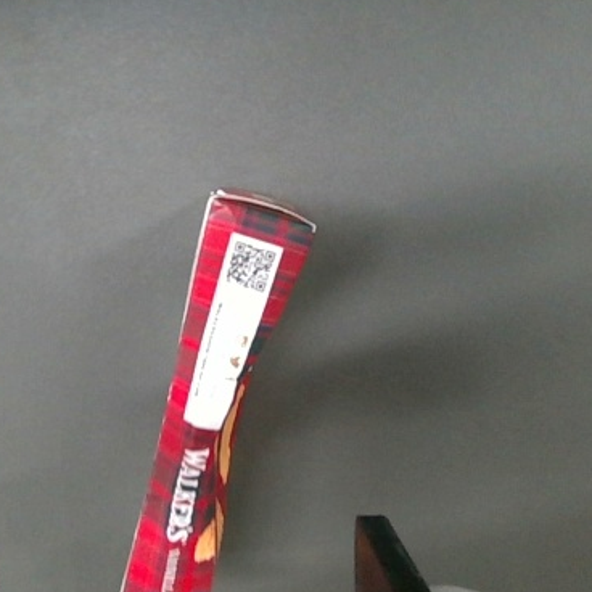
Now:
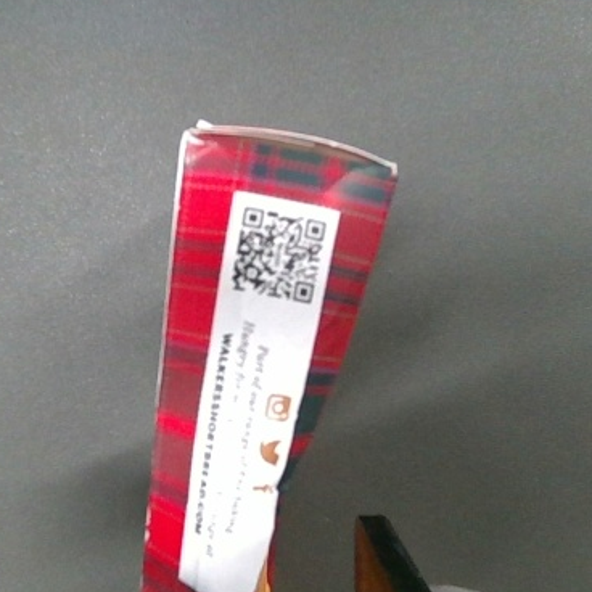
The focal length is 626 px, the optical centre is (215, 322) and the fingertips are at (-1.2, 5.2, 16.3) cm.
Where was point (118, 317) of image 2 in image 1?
[150, 269]
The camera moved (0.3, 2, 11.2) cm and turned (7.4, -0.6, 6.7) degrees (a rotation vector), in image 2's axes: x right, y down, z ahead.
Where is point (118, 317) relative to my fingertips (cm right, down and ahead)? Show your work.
Same point in image 1: (150, 269)
Lens distortion: small
Corrected for the turn = (150, 269) rotated by (-7.4, 0.6, -6.7) degrees = (156, 357)
Parallax in y = 357 − 317 = 40 px
Pixels from centre = 357 − 322 = 35 px
Depth = (focal length × move down − pixels from centre × move ahead) / parallax = (626 × 2 − 35 × 11.2) / 40 = (1252 − 392) / 40 = 860 / 40 = 21.5 cm
Right of the camera = (x − centre x) × depth / focal length = (118 − 215) × 21.5 / 626 = -3.3 cm
Down from the camera = (y − centre y) × depth / focal length = (317 − 322) × 21.5 / 626 = -0.2 cm
Offset = (right, down, depth) − fingertips = (-3.3, -0.2, 21.5) − (-1.2, 5.2, 16.3) = (-2.1, -5.4, 5.2) cm
Between the fingers? no
